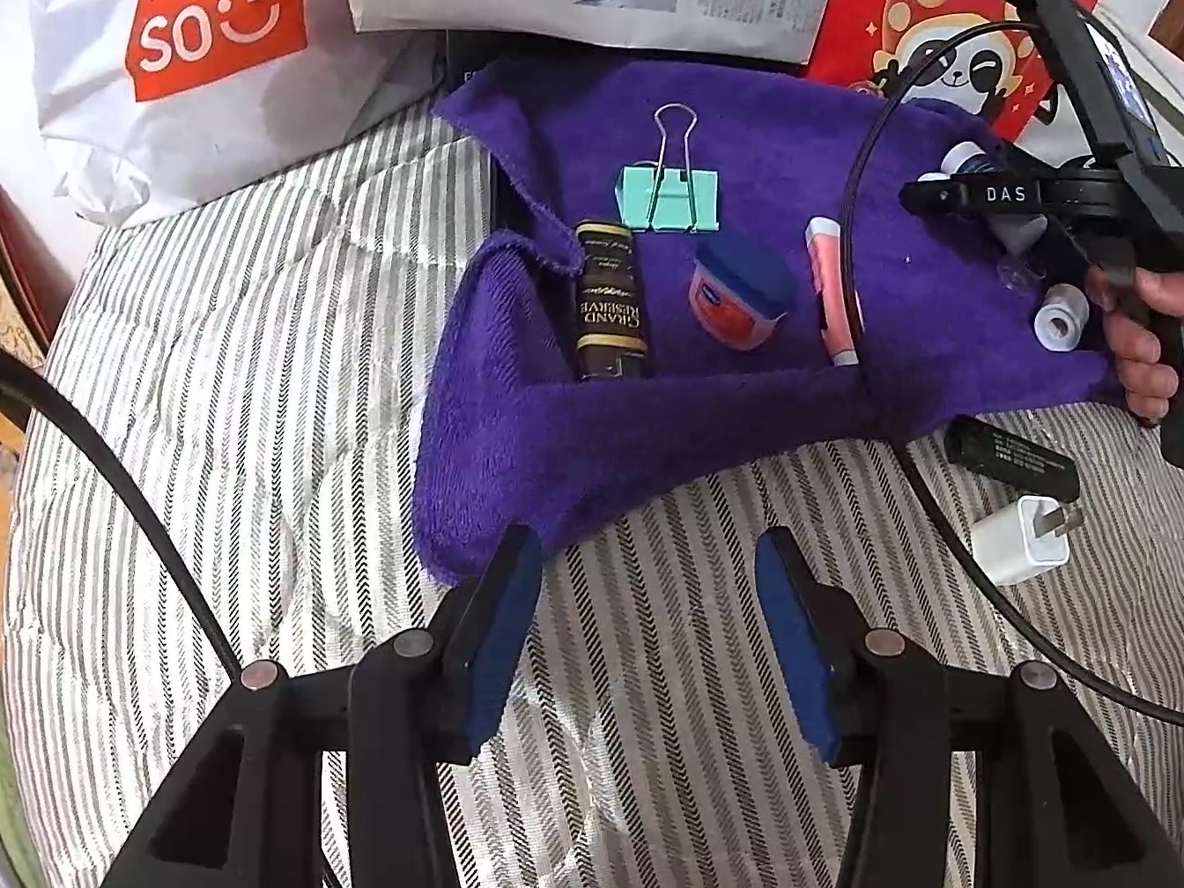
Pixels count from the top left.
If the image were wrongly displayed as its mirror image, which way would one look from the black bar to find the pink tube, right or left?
right
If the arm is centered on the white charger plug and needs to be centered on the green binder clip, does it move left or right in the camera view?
left
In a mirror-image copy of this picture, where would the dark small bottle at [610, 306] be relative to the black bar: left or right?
right
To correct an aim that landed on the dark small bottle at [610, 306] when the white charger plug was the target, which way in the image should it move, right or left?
right
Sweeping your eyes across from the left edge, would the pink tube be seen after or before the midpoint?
after
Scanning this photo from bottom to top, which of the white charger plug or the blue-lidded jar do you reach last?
the blue-lidded jar
